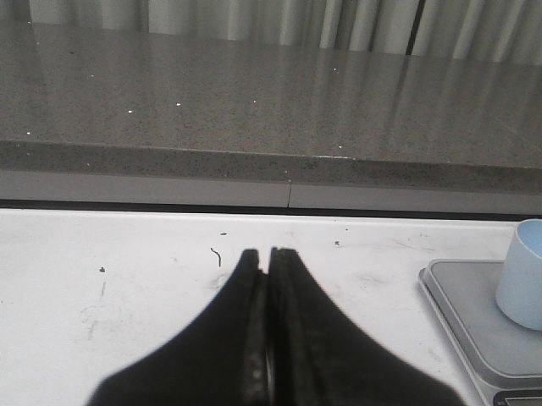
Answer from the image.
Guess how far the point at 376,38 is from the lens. 43.6 in
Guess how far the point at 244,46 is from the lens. 39.4 in
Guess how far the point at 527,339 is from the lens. 14.9 in
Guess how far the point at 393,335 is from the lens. 16.3 in
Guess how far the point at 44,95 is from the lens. 24.2 in
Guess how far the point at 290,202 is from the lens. 22.5 in
